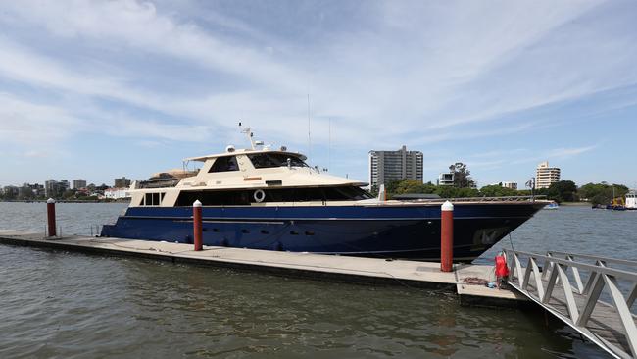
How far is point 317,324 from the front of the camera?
771 centimetres

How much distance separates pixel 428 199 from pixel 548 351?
6.34 metres

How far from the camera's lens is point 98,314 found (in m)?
8.43

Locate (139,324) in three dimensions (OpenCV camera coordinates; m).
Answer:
(-3.54, 2.86, 7.80)

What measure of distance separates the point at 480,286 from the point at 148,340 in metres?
6.84

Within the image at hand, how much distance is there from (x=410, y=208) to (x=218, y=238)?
7670mm

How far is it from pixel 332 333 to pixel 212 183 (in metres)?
9.40

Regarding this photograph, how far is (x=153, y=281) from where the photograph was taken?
36.9 ft

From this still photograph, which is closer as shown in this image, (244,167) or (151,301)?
(151,301)

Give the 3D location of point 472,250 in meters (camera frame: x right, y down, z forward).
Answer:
(4.52, 2.08, 11.55)

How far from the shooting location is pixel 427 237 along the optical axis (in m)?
11.5

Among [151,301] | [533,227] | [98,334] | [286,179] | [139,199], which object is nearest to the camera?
[98,334]

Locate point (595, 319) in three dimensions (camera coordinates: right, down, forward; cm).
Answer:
(424, 214, 603)

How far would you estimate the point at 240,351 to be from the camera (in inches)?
257

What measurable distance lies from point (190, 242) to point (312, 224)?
5.86 m

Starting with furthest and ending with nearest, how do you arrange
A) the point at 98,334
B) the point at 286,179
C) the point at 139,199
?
the point at 139,199 > the point at 286,179 > the point at 98,334

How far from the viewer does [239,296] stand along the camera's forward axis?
957 centimetres

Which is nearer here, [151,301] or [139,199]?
[151,301]

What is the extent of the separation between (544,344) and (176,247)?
1224cm

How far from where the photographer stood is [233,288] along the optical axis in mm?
10266

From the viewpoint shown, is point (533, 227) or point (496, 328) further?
point (533, 227)

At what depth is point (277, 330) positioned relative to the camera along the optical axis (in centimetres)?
744

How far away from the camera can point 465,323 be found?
7566mm
